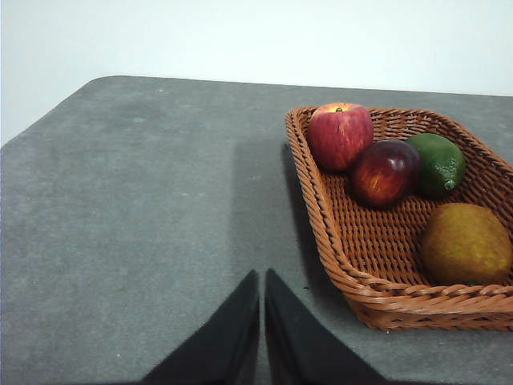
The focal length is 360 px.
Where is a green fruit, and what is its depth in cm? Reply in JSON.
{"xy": [437, 163], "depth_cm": 34.5}
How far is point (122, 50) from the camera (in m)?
0.655
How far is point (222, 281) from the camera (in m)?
0.274
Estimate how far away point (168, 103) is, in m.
0.597
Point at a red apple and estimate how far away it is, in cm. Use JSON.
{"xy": [339, 134], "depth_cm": 36.4}
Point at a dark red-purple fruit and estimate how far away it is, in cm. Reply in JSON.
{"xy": [383, 172], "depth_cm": 32.1}
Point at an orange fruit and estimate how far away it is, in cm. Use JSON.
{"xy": [467, 243], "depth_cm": 24.9}
